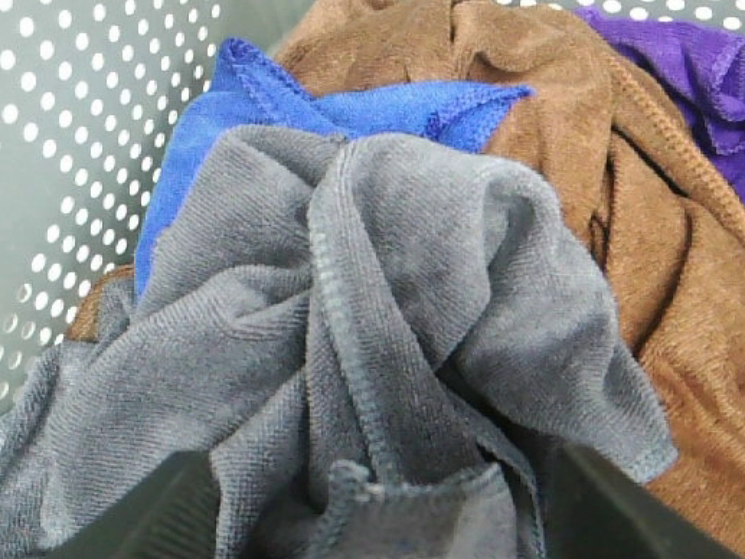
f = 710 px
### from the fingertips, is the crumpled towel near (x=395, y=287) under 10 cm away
Yes.

